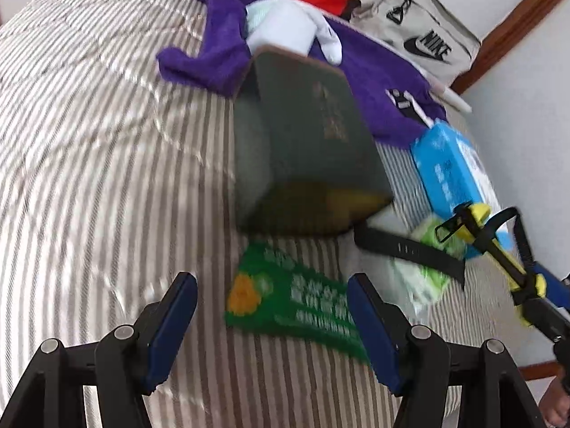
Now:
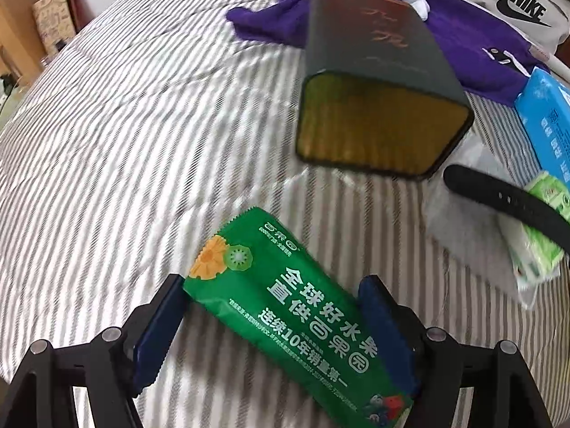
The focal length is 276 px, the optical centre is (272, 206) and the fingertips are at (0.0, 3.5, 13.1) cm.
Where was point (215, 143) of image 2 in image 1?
[157, 214]
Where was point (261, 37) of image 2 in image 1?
[187, 80]
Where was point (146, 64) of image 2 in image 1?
[67, 101]
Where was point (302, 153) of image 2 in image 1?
[242, 225]
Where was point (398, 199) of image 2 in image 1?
[321, 257]
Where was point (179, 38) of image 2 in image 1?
[101, 70]
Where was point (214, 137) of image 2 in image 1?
[155, 206]
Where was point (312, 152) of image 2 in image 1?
[251, 224]
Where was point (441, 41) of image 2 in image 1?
[354, 92]
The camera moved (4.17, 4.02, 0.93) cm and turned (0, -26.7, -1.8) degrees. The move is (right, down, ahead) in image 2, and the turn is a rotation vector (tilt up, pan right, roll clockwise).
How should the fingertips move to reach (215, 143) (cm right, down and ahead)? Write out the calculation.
In image 1: (157, 214)
Lens distortion: small
With the camera's turn undone = (157, 214) rotated by (0, 26.7, 1.8) degrees = (291, 212)
Disparity in x = 291 - 215 = 76 px
Pixels from centre = 291 - 272 = 19 px
Depth = (focal length * move right - pixels from centre * move ahead) / disparity = (276 * 4.17 - 19 * 0.93) / 76 = (1150.92 - 17.67) / 76 = 1133.25 / 76 = 14.9 cm
Right of the camera ~ -3.2 cm
Down from the camera ~ -3.5 cm
From the fingertips = (right, down, depth) - fingertips = (-3.2, -3.5, 14.9) - (0.0, 3.5, 13.1) = (-3.2, -7.0, 1.8) cm
Would the fingertips close on that exact spot? no
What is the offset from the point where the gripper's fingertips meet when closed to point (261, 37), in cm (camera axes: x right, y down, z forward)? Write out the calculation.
In image 1: (187, 80)
Lens distortion: too large to triangulate
Depth ~ 20.3 cm
Right of the camera ~ -1.0 cm
Down from the camera ~ -14.4 cm
From the fingertips = (right, down, depth) - fingertips = (-1.0, -14.4, 20.3) - (0.0, 3.5, 13.1) = (-1.0, -17.9, 7.2) cm
Would the fingertips close on that exact spot? no
